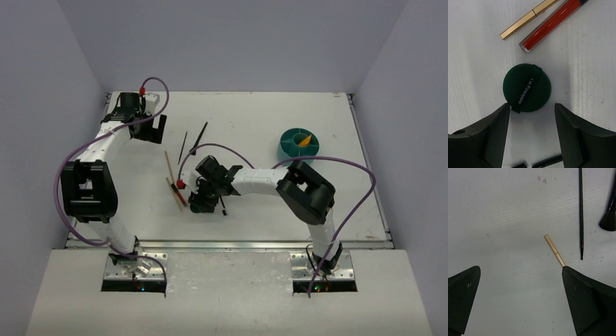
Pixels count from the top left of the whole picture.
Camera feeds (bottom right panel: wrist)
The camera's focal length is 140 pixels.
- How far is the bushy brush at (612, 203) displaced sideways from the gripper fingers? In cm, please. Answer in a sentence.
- The side offset from the fingertips to the bushy brush at (612, 203) works out to 15.3cm right.
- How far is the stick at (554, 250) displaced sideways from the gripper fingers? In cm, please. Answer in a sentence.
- The side offset from the fingertips to the stick at (554, 250) works out to 6.1cm right.
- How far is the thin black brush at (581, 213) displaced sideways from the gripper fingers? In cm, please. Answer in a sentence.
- The side offset from the fingertips to the thin black brush at (581, 213) works out to 10.4cm right.
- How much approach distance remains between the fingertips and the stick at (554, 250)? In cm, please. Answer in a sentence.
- The fingertips would come level with the stick at (554, 250) after a forward move of 8.8cm.
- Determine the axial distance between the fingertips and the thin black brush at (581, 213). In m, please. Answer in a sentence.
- Along the gripper's pointing direction, the thin black brush at (581, 213) lies ahead of the fingertips by 0.126m.
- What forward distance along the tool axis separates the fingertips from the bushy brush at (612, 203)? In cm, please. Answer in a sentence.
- Projected onto the approach axis, the distance from the fingertips to the bushy brush at (612, 203) comes to 13.0cm.
